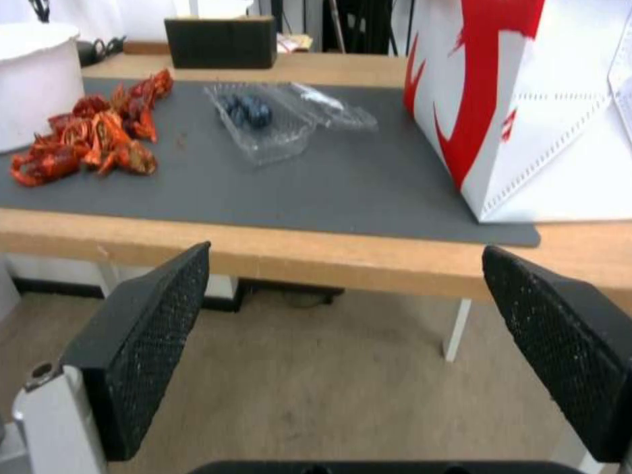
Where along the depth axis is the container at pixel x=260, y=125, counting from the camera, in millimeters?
Approximately 493 millimeters.
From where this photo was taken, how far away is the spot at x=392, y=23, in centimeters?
It's 250.3 centimeters away.
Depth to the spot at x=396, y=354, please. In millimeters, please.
The depth is 1178 millimeters.
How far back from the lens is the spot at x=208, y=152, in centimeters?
Its depth is about 44.2 centimeters.
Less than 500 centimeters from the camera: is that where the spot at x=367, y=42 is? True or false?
True.
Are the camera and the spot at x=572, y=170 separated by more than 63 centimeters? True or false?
False.
